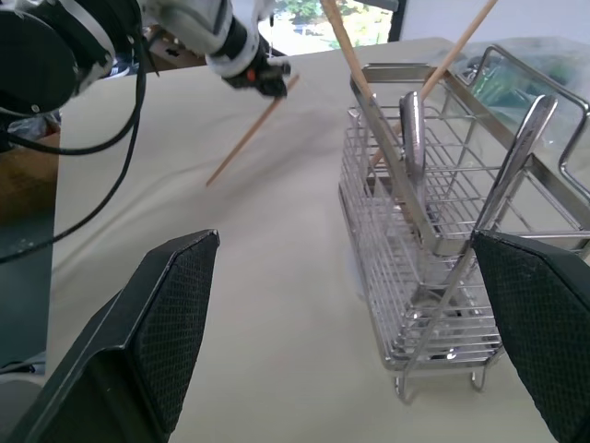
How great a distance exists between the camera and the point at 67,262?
33.1 cm

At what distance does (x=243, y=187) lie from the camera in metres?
0.414

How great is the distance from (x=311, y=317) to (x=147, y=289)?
23.7cm

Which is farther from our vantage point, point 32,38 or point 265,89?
point 265,89

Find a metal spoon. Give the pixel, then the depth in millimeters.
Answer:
(412, 130), 189 millimeters

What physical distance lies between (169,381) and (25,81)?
25.1 cm

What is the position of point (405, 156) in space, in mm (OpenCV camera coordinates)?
(62, -35, 196)

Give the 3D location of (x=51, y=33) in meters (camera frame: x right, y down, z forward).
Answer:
(-0.151, -0.119, 0.228)

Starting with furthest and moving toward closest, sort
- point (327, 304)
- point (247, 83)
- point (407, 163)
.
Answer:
point (247, 83), point (327, 304), point (407, 163)

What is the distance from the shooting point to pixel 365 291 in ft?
1.009

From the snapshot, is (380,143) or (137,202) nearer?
(380,143)

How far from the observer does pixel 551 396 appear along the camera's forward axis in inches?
2.71

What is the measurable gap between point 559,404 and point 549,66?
2.154ft

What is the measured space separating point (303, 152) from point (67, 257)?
0.289m

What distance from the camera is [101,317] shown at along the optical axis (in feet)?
0.203

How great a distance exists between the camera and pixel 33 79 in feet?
0.764

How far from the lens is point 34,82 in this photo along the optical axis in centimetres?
23.4

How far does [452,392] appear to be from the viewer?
24.6 cm
